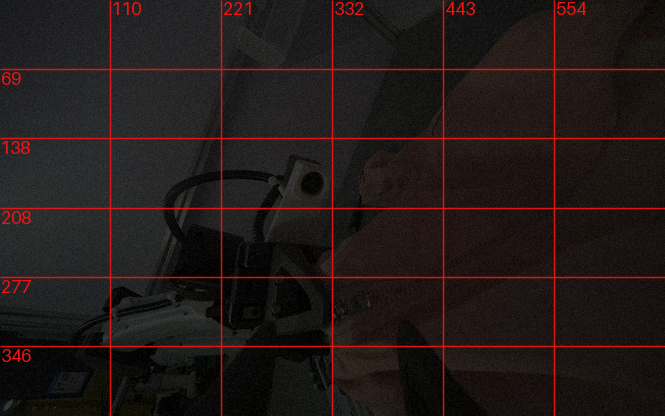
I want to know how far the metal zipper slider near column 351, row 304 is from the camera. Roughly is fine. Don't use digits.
One hundred thirty-seven millimetres.
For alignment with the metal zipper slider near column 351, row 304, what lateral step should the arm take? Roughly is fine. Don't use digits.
Right: ten millimetres.
